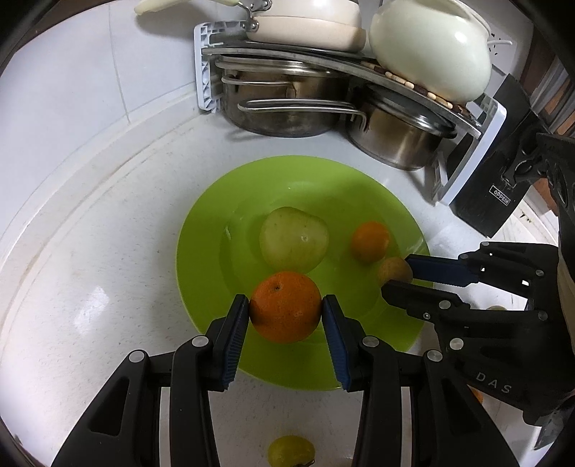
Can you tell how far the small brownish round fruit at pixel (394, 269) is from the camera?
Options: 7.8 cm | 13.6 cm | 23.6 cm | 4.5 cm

13.6 cm

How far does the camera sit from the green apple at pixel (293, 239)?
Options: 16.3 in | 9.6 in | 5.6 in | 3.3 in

5.6 in

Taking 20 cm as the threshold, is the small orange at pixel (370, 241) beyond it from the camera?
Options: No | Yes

No

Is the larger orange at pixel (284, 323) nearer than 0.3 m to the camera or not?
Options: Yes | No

Yes

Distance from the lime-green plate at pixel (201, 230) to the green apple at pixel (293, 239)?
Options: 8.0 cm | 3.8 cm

8.0 cm

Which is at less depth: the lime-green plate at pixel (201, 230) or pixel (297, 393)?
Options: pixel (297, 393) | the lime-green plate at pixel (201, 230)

pixel (297, 393)

